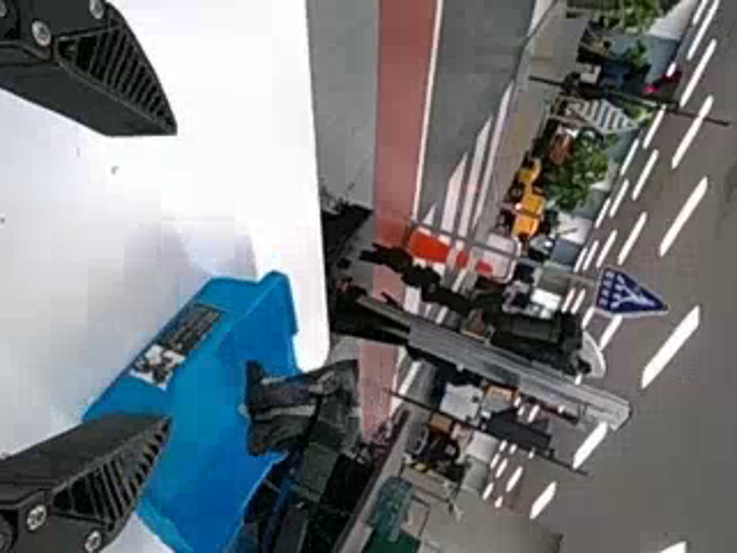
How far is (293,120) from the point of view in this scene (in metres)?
0.556

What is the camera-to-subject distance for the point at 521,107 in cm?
800.8

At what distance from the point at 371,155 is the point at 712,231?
15.161 feet

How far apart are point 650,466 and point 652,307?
7.368ft

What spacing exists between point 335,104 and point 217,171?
1.950 metres

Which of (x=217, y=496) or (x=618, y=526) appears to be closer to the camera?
(x=217, y=496)

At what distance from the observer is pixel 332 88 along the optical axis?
221.5 cm

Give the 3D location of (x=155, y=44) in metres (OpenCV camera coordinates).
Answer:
(-0.153, -0.167, 0.351)

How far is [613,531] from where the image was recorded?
16.938 ft

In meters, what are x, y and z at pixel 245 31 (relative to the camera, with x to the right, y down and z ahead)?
(-0.109, -0.217, 0.435)

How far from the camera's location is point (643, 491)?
189.00 inches

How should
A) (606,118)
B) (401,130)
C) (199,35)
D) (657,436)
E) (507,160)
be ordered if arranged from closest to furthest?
(199,35), (401,130), (657,436), (507,160), (606,118)

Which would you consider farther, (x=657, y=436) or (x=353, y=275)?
(x=657, y=436)

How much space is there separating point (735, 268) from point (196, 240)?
5.481m

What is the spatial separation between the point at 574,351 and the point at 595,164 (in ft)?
34.848

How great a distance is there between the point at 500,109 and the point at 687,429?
418.3 cm

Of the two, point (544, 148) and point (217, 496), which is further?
point (544, 148)

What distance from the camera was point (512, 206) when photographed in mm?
9443

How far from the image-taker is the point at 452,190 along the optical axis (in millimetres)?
5324

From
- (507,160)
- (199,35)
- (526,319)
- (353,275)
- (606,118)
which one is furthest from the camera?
(606,118)

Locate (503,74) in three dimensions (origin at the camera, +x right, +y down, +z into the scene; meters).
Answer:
(1.562, -2.348, 5.803)

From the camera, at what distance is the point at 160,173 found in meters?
0.398

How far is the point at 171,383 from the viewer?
400 millimetres
